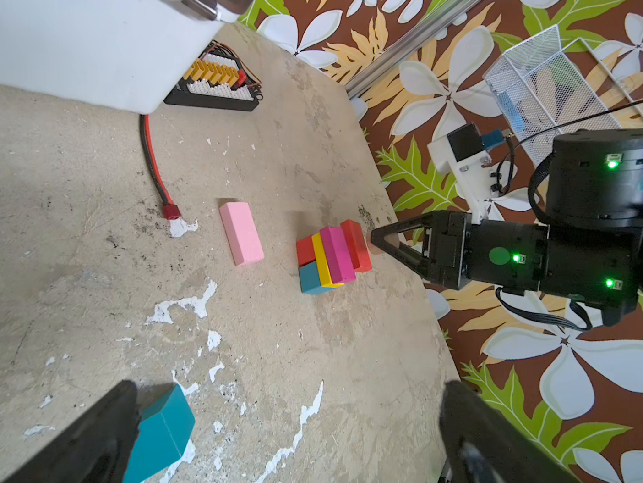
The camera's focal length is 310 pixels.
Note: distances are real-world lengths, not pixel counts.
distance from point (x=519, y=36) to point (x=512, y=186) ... 0.279 m
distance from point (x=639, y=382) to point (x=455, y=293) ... 0.292 m
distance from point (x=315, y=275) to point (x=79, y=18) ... 0.289 m
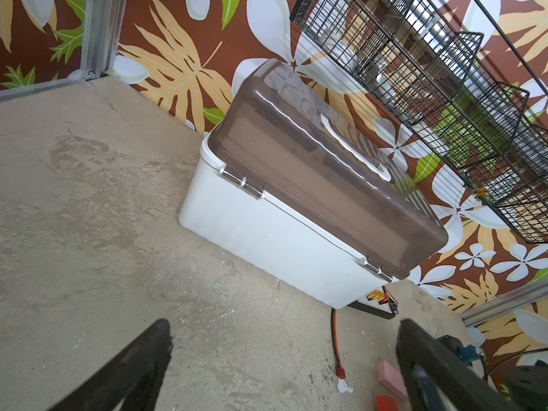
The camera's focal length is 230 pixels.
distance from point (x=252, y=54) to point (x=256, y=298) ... 0.411 m
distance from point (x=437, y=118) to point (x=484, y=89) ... 0.076 m
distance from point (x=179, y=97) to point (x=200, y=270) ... 0.372 m
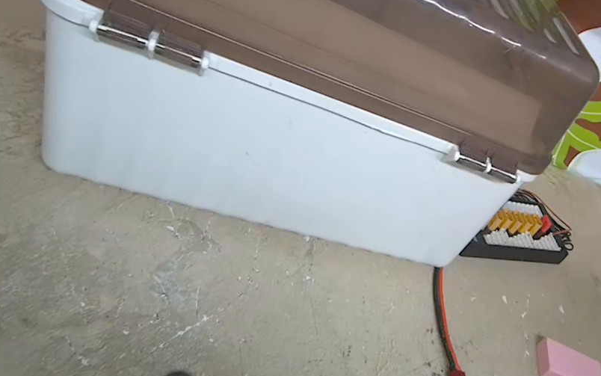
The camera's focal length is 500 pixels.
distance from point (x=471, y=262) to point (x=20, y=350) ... 0.332 m
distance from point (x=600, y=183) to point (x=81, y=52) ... 0.698 m
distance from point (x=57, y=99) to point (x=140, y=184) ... 0.072 m
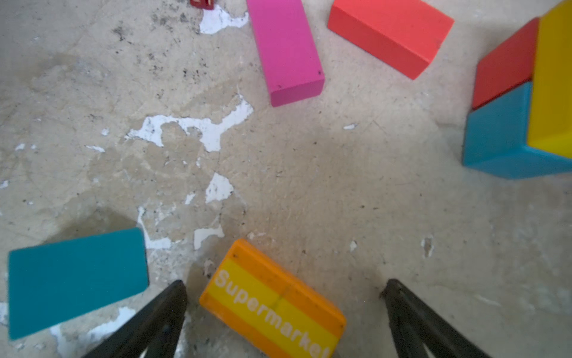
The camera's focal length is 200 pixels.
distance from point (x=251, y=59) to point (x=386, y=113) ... 0.084 m
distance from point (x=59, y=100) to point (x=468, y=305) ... 0.241 m
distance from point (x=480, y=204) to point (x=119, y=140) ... 0.197 m
